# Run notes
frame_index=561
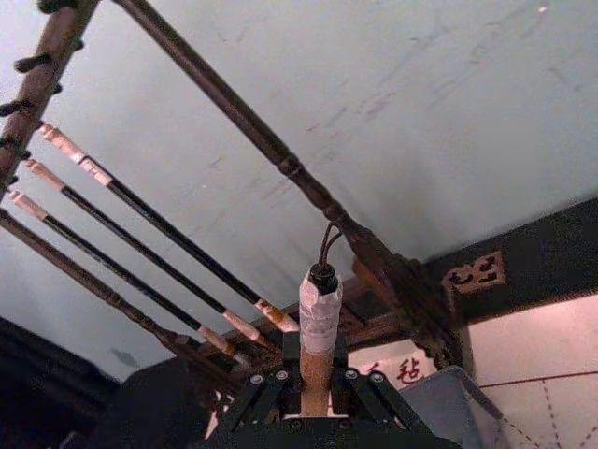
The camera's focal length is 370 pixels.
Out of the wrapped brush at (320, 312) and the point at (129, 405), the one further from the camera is the point at (129, 405).
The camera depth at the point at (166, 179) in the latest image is 40.8 cm.
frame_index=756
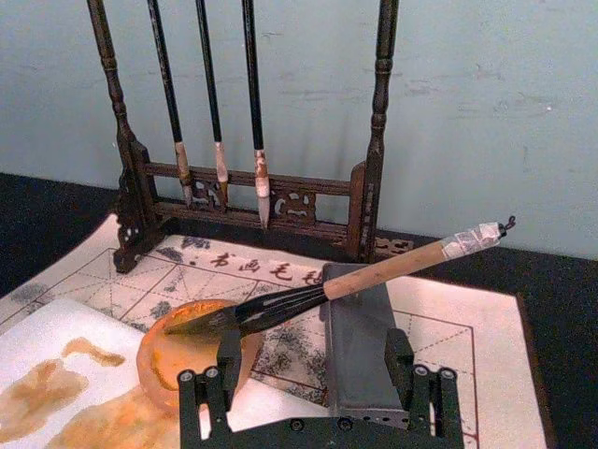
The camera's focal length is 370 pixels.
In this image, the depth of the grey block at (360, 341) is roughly 23.0 cm.
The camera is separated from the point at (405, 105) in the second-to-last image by 29.0 cm.
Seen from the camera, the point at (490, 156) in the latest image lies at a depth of 38.2 cm.
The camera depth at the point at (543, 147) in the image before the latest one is 28.4 cm.
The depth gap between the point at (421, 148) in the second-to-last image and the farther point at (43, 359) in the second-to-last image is 53.2 cm.
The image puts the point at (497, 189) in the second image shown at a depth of 39.6 cm.
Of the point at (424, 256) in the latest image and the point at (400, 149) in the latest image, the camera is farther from the point at (400, 149) in the latest image.
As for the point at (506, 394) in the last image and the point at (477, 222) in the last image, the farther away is the point at (477, 222) in the last image.
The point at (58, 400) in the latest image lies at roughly 26.8 cm from the camera.
